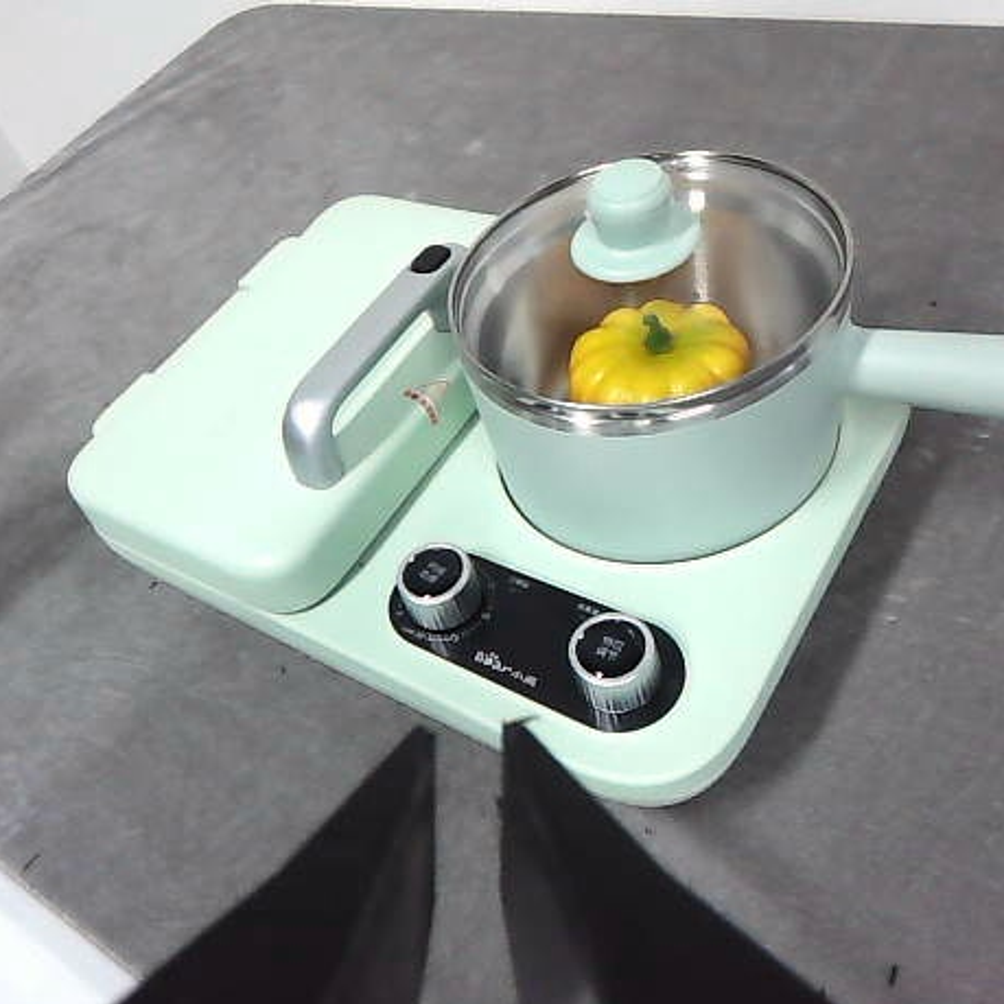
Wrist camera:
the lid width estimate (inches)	4
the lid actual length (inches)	6
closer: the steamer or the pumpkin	steamer
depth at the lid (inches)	14
